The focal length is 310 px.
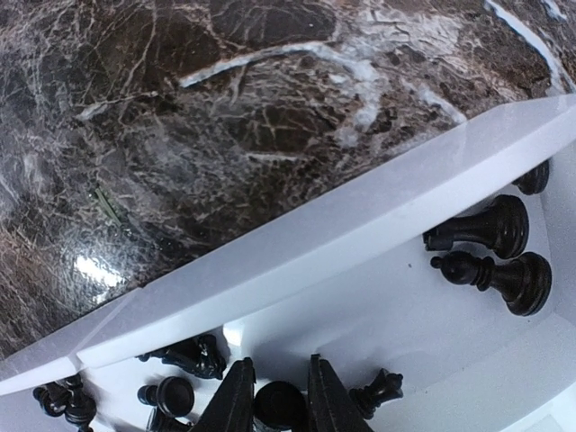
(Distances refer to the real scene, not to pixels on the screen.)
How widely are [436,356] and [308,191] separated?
0.234 ft

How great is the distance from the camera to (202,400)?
0.101 metres

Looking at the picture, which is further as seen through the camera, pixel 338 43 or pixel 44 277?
pixel 44 277

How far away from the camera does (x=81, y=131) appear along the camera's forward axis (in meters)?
0.086

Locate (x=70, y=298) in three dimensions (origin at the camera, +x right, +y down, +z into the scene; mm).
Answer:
(-85, 33, 102)

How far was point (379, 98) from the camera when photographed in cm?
7.7

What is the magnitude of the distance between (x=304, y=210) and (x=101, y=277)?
78 millimetres

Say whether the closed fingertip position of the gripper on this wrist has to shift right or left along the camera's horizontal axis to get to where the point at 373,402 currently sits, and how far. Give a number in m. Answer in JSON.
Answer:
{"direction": "right", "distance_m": 0.031}

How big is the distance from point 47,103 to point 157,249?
0.226 feet

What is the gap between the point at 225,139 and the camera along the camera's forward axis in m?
0.083

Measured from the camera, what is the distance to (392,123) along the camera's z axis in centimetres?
7.8

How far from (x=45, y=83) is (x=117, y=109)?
0.038 meters

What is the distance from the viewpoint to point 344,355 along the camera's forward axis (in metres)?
0.089

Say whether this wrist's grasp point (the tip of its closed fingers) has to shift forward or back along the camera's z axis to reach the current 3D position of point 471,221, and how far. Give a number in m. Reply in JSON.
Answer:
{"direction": "back", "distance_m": 0.022}

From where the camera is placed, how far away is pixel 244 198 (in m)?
0.087

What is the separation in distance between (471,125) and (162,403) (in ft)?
0.438

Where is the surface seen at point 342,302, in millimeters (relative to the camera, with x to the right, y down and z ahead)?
(18, 25, 85)

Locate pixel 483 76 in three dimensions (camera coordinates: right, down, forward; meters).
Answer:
(0.061, -0.042, 0.071)

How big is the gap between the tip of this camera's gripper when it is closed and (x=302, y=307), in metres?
0.028

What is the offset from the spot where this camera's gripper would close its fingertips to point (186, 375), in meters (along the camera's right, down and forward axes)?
(-0.034, 0.006, 0.005)

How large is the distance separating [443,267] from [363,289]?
24mm

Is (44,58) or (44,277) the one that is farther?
(44,277)

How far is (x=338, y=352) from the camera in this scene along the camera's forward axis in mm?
89

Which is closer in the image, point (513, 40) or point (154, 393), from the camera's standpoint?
point (513, 40)

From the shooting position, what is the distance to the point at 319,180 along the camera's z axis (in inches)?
3.29
